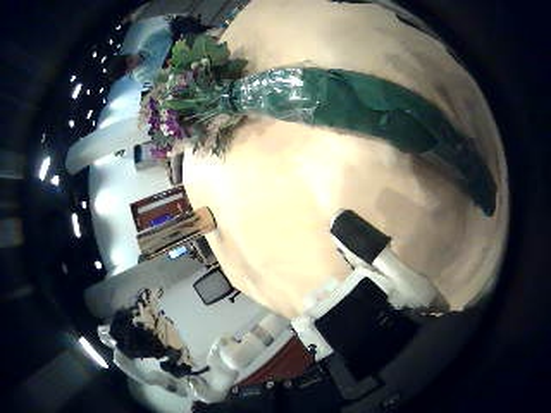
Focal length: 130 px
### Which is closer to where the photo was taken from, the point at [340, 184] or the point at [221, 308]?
the point at [340, 184]

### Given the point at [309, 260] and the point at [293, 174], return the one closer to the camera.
the point at [293, 174]

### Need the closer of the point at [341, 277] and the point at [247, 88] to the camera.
the point at [247, 88]

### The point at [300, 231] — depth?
around 0.187 metres

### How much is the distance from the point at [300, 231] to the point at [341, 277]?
around 0.093 metres

